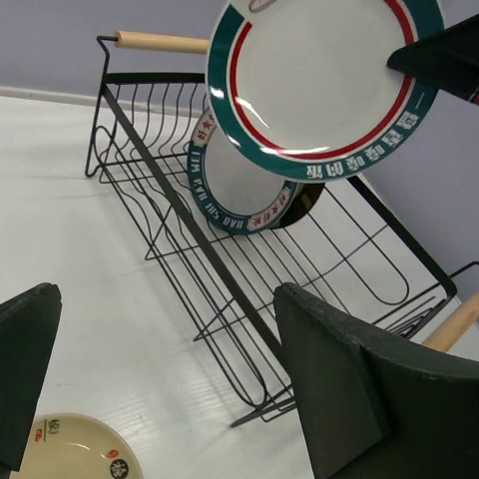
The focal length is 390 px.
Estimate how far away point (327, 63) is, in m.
0.365
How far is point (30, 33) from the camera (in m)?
0.568
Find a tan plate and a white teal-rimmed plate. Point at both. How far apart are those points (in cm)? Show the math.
Tan plate: at (70, 446), depth ≈ 35.2 cm
White teal-rimmed plate: at (309, 102), depth ≈ 37.9 cm
Difference in the image plane ≈ 39.4 cm
Depth difference = 37.9 - 35.2 = 2.7 cm
Distance = √(difference in the image plane² + depth difference²) = √(39.4² + 2.7²) = 39.5 cm
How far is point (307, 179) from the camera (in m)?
0.375
